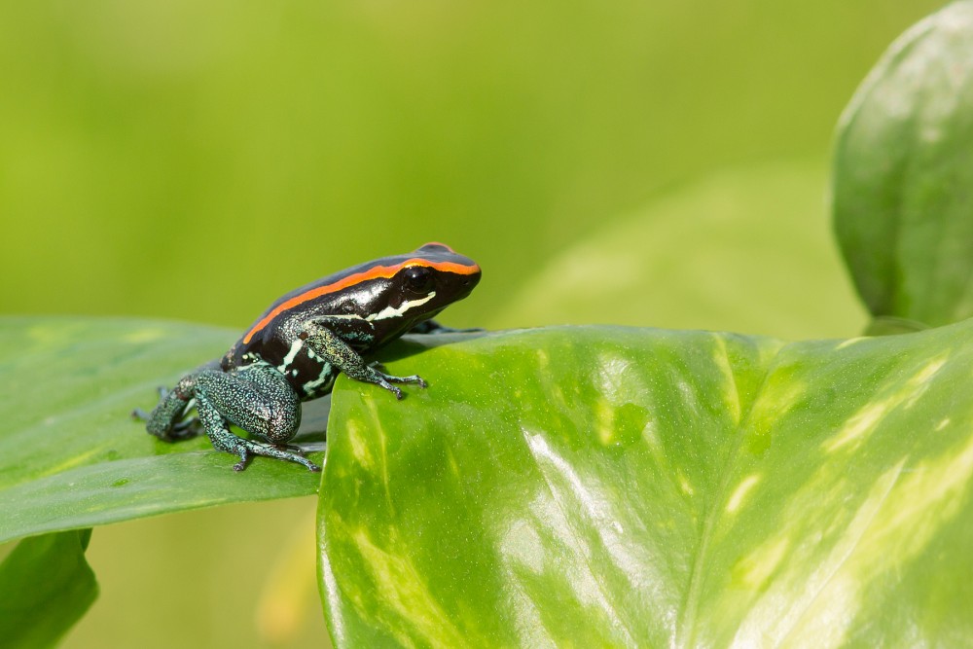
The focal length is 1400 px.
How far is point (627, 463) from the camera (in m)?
0.084
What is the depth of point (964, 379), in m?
0.078
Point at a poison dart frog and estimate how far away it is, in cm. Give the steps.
Pixel: (311, 351)
Edges: (162, 439), (466, 258)
Size in the image = √((466 - 162)² + (439 - 258)²) = 354 px
Physical size ≈ 2.9 cm
Depth = focal length × physical size / size in the image = 1400 × 2.9 / 354 = 11.5 cm
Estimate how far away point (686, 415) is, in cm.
8.6
